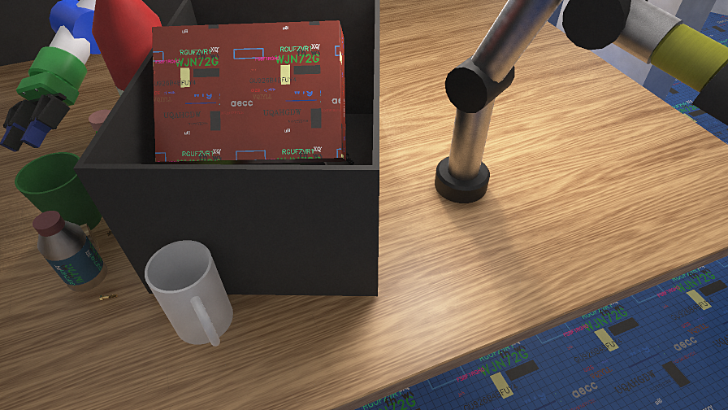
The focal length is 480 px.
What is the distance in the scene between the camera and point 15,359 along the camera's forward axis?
0.568m

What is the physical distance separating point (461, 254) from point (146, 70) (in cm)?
47.7

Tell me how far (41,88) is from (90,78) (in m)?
0.330

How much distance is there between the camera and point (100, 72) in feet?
3.312

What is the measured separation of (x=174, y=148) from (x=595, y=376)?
1.305 meters

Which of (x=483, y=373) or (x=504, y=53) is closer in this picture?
(x=504, y=53)

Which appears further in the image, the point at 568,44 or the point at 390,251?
the point at 568,44

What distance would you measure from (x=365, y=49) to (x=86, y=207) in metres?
0.489

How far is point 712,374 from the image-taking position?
4.458ft

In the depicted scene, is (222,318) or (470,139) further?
(470,139)

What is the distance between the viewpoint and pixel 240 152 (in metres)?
0.571

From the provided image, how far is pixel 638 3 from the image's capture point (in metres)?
0.476

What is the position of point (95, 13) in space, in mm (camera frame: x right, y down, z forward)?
(-347, -248, 621)

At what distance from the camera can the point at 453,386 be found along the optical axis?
134.6 cm

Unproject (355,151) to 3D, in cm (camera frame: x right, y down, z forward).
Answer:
(-1.5, -9.1, 81.7)

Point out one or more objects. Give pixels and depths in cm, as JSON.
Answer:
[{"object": "bottle", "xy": [69, 251], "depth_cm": 58.3}, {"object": "cup", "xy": [62, 197], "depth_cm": 63.9}, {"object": "box", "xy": [249, 93], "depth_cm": 56.9}, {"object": "mug", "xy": [181, 304], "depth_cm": 51.5}]

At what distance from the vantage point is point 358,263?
1.873ft

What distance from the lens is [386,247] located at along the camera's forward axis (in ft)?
2.220
